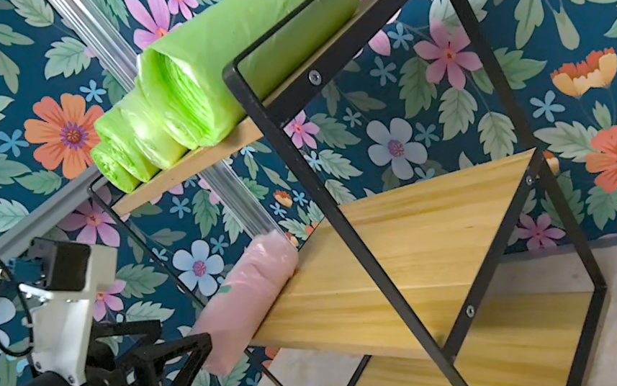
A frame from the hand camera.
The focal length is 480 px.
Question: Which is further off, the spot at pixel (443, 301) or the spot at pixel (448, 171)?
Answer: The spot at pixel (448, 171)

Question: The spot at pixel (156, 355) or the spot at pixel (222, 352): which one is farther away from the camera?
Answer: The spot at pixel (222, 352)

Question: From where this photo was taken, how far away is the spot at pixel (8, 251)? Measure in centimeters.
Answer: 65.5 centimetres

